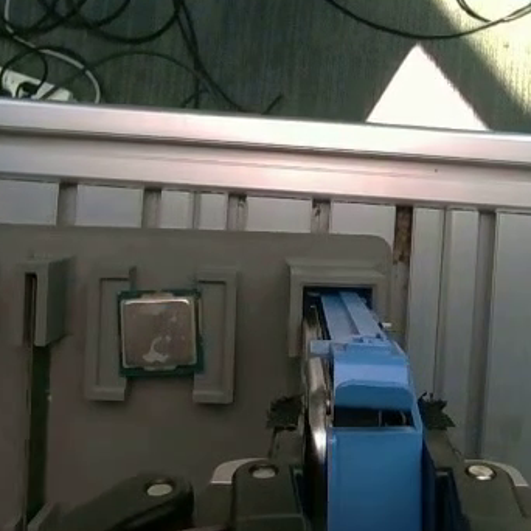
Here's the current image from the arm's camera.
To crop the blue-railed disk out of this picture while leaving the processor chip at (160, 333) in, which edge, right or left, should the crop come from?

right

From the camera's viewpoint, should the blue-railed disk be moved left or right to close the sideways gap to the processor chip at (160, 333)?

left

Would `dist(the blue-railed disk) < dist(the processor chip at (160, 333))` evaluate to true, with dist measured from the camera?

yes

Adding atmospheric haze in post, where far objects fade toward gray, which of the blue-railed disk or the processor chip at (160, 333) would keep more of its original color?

the blue-railed disk

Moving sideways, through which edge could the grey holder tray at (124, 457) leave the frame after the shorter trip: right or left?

left

